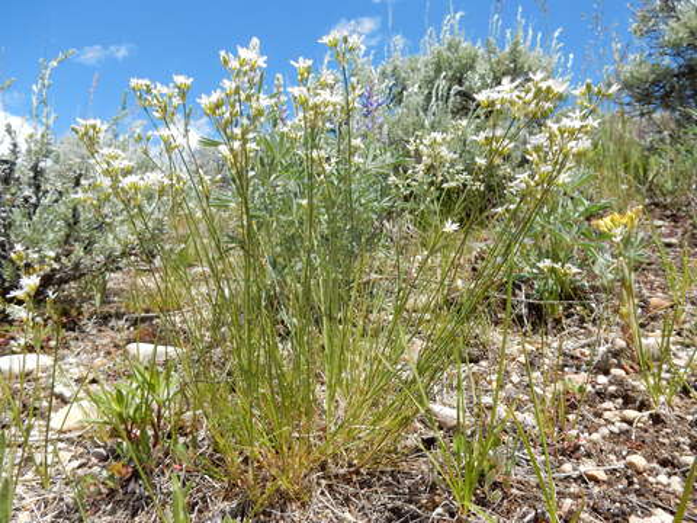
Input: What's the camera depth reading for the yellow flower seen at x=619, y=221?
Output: approx. 59.0cm
